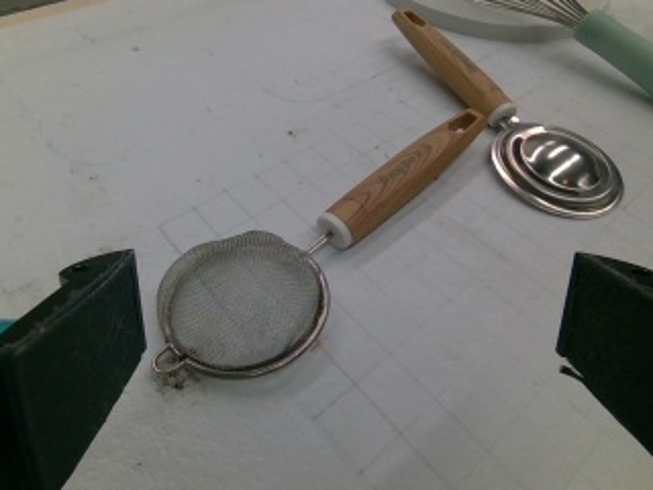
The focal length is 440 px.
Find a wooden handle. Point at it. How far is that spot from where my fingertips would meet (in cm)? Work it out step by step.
Where the fingertips would meet: pixel (344, 274), depth ~ 11.4 cm
Wooden handle: pixel (380, 197), depth ~ 20.9 cm
Ahead = object depth - fingertip depth = 20.9 - 11.4 = 9.5 cm
Right of the fingertips ~ 2.5 cm
Down from the fingertips ~ -3.0 cm
Total distance = sqrt(ahead**2 + right**2 + down**2) = sqrt(9.5**2 + 2.5**2 + (-3.0)**2) = 10.3 cm
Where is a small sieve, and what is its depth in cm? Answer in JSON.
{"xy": [243, 292], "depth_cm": 19.6}
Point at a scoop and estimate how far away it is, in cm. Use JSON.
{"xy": [560, 172], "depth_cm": 24.5}
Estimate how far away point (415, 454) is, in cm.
15.5
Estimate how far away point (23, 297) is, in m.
0.191
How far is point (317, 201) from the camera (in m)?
0.233
